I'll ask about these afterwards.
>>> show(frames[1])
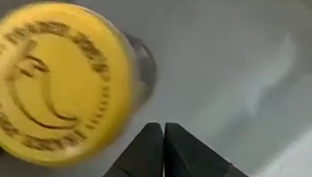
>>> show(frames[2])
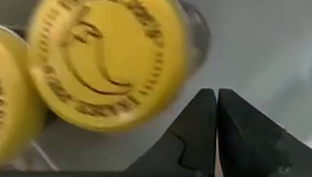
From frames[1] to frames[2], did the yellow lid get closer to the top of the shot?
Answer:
yes
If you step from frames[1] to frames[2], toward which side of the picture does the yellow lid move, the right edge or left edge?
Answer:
right edge
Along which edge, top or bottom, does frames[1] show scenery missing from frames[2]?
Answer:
top
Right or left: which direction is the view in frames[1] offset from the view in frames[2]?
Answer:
right
